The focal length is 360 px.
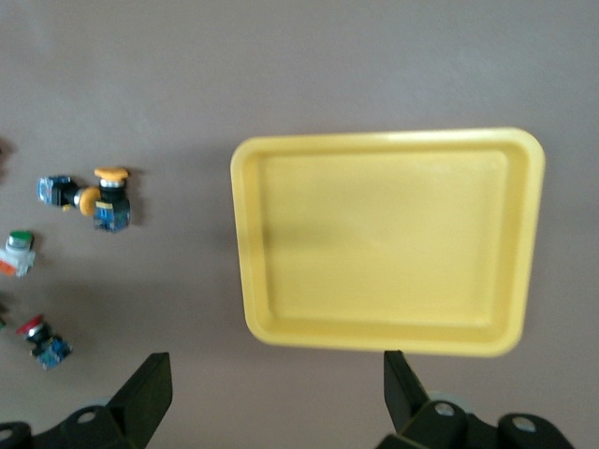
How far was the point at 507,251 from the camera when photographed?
1.345ft

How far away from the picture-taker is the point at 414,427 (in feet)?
0.32

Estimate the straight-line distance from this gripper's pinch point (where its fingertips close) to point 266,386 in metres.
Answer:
0.41

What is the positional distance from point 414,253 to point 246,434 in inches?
15.24

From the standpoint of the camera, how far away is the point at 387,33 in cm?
38.0

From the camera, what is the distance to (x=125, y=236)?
0.51 meters

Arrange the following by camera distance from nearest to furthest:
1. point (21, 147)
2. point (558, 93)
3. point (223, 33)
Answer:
point (558, 93), point (223, 33), point (21, 147)

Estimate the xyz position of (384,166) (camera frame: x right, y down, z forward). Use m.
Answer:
(0.095, -0.069, 0.418)

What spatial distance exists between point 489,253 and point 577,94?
187 millimetres

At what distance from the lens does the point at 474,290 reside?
1.440 ft

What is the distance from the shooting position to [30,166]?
0.51m

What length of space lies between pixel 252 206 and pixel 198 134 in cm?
11.1

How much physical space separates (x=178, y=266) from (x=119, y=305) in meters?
0.12

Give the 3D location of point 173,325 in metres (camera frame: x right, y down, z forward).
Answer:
(-0.189, 0.147, 0.531)

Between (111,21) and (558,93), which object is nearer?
(558,93)

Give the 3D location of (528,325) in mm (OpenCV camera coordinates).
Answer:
(275, 122, 436)

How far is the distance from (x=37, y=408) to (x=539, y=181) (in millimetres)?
839

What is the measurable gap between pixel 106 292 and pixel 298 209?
32.4 cm

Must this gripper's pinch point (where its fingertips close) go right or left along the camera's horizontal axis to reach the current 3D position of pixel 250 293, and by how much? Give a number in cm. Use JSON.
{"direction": "left", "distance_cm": 5.6}

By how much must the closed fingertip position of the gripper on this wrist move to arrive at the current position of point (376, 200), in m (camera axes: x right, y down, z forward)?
(0.100, -0.090, 0.267)

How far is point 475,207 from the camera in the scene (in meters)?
0.41

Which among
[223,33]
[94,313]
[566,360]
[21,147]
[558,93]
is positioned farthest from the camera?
[94,313]

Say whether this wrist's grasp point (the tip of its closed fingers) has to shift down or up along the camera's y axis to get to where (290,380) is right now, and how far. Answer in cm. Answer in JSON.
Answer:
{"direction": "down", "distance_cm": 16.2}

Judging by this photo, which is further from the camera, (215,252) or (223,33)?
(215,252)

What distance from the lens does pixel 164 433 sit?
0.59 metres

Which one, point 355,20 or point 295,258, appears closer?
point 355,20

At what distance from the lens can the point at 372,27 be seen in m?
0.38
